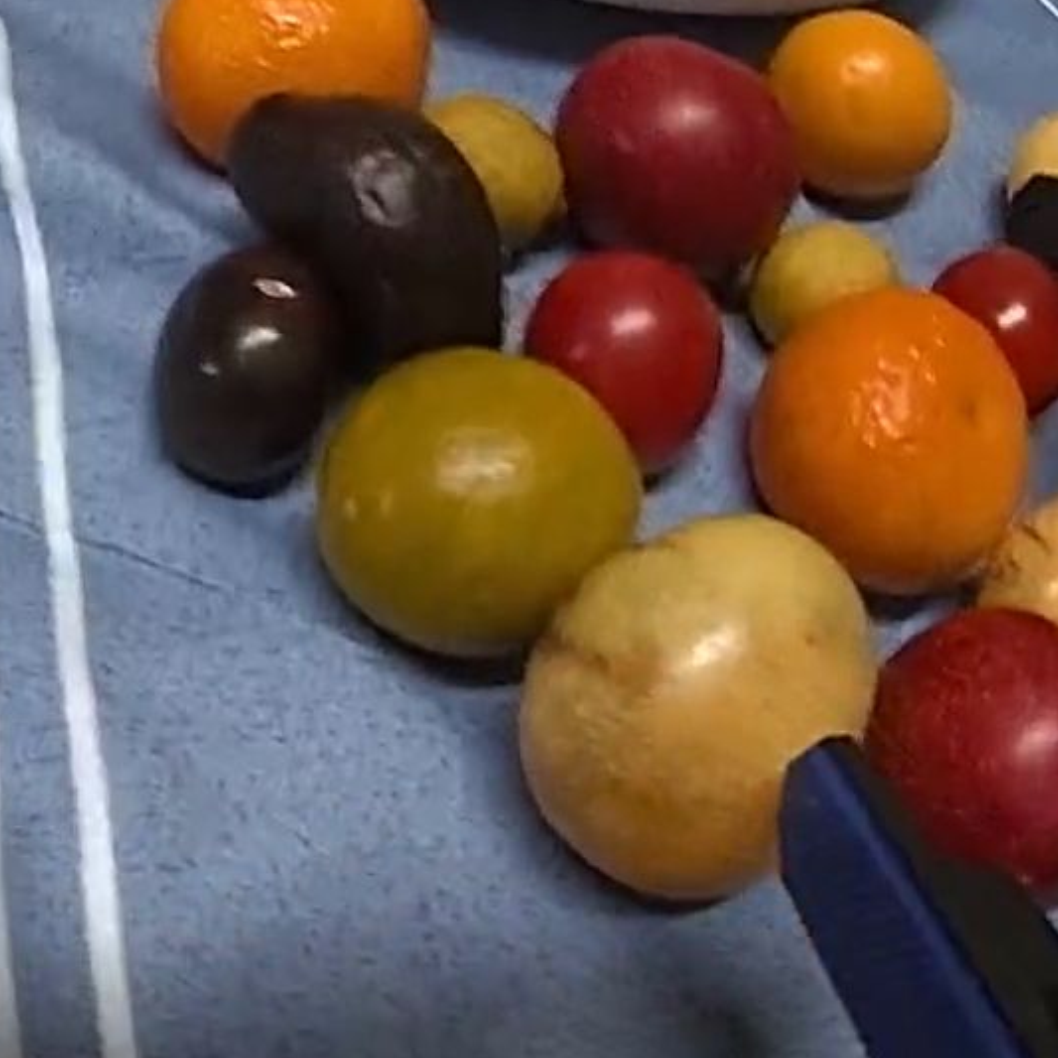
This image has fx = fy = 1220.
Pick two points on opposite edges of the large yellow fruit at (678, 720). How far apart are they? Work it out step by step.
Physical span: about 4.4 cm
Opposite edges: (587, 866), (799, 530)
Span in the image = sqrt((799 - 587)^2 + (866 - 530)^2) = 397 px
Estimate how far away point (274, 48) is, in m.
0.182
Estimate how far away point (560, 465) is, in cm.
14.1
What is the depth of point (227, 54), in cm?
18.3
